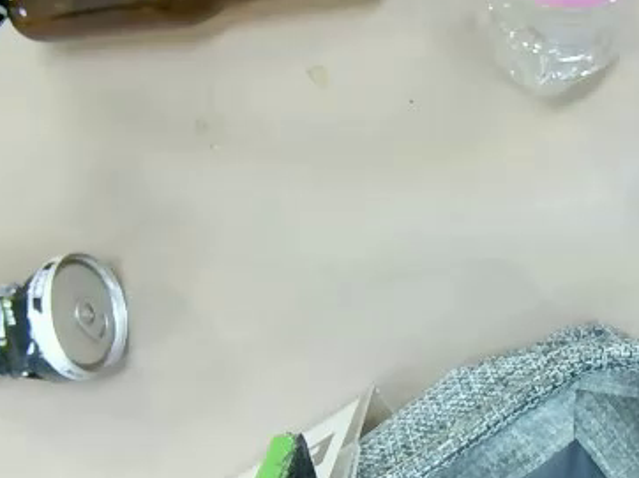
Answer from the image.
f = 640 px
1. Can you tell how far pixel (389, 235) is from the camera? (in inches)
10.0 inches
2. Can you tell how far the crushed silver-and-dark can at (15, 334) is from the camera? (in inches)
9.9 inches
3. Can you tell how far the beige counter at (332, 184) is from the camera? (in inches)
10.5 inches
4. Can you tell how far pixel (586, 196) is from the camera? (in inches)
9.0 inches
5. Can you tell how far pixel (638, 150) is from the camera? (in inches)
8.8 inches
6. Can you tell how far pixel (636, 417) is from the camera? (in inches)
7.8 inches
